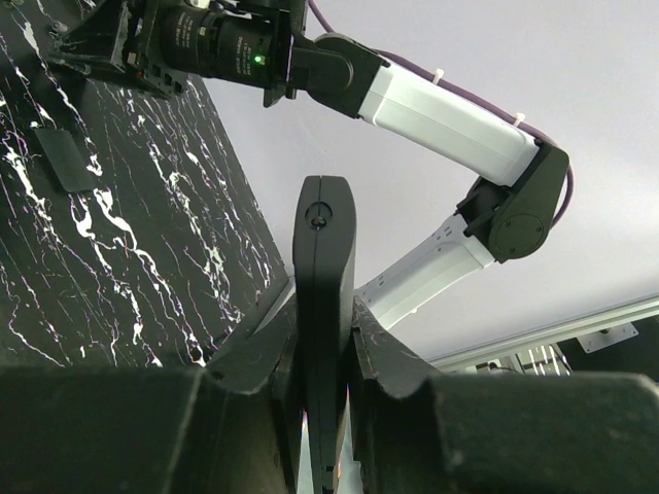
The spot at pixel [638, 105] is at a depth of 71cm.
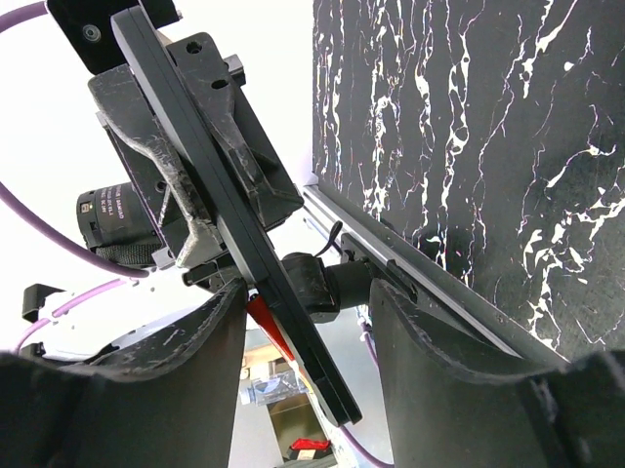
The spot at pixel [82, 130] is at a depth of 60cm.
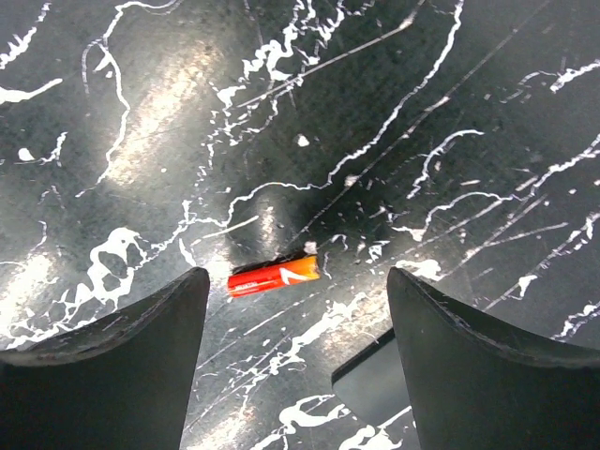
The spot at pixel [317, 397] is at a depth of 20cm.
